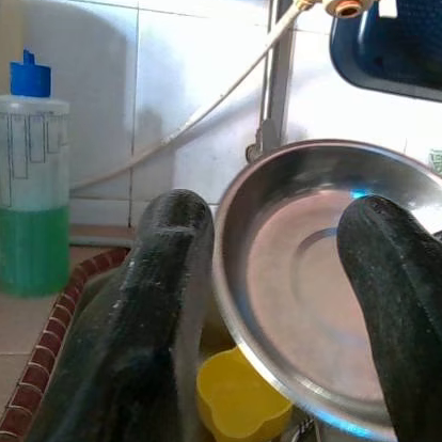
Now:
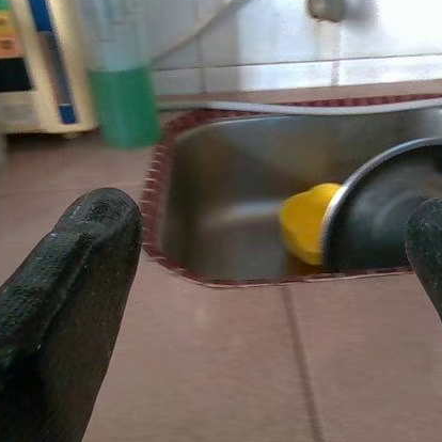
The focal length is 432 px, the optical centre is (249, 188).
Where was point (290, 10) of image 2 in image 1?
[228, 156]
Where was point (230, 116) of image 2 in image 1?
hidden
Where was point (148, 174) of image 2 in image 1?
[41, 339]
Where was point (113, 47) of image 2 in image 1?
[26, 185]
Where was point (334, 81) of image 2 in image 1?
hidden
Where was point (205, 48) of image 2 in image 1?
[137, 182]
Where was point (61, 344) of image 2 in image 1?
on the gripper
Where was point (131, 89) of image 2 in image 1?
[40, 231]
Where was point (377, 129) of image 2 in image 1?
hidden
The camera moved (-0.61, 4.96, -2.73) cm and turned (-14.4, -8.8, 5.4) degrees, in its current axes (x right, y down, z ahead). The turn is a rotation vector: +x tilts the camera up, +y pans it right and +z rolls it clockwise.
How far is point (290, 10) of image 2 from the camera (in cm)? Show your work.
Same point in image 1: (228, 156)
Lens distortion: small
Without the rotation = (228, 156) rotated by (14.4, 8.8, -5.4) degrees = (287, 41)
Disparity in y = 41 − 10 = 31 px
Pixels from centre = 41 − 188 = -147 px
Depth = (focal length × move down − pixels from centre × move ahead) ÷ disparity = (432 × 4.96 − (-147) × (-2.73)) ÷ 31 = (2142.72 − 401.31) ÷ 31 = 1741.41 ÷ 31 = 56.2 cm
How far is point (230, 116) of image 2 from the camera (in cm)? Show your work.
Same point in image 1: hidden, so can't triangulate
Estimated depth ≈ 52.3 cm
